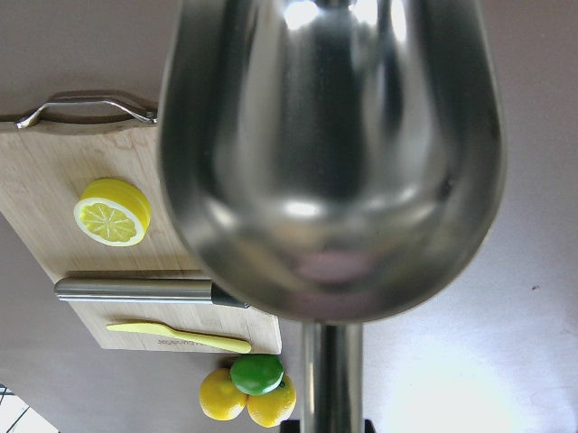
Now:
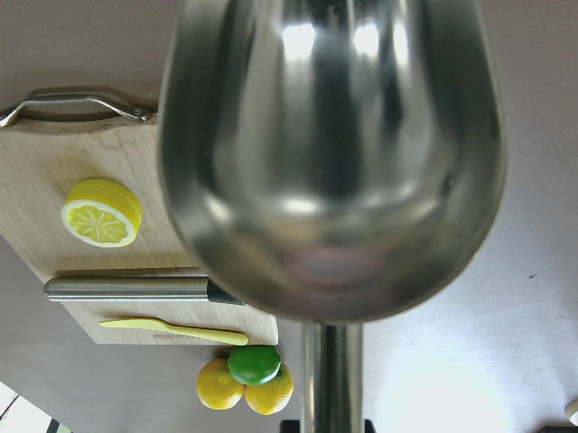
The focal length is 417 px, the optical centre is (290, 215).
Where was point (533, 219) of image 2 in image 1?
[532, 228]
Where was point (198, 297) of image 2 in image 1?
[202, 299]
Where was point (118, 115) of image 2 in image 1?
[132, 117]
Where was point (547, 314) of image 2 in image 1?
[552, 328]
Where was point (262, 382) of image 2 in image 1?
[264, 391]
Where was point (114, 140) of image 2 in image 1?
[126, 141]
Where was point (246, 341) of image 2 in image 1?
[249, 349]
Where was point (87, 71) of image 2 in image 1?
[104, 76]
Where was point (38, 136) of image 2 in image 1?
[56, 136]
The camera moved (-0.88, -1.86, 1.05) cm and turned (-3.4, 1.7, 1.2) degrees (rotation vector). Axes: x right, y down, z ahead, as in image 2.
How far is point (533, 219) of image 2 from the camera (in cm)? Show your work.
Same point in image 1: (532, 228)
Lens distortion: small
Without the rotation = (532, 228) rotated by (3.4, -1.7, -1.2) degrees = (516, 198)
Disparity in y = 198 − 219 = -21 px
Pixels from centre = 198 − 215 = -17 px
Depth = (focal length × move down − pixels from centre × move ahead) / disparity = (417 × (-1.86) − (-17) × 1.05) / (-21) = (-775.62 − (-17.85)) / (-21) = -757.77 / (-21) = 36.1 cm
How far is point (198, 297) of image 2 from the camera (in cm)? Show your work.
Same point in image 1: (202, 299)
Lens distortion: small
Without the rotation = (202, 299) rotated by (3.4, -1.7, -1.2) degrees = (191, 276)
Disparity in y = 276 − 297 = -21 px
Pixels from centre = 276 − 215 = 61 px
Depth = (focal length × move down − pixels from centre × move ahead) / disparity = (417 × (-1.86) − 61 × 1.05) / (-21) = (-775.62 − 64.05) / (-21) = -839.67 / (-21) = 40.0 cm
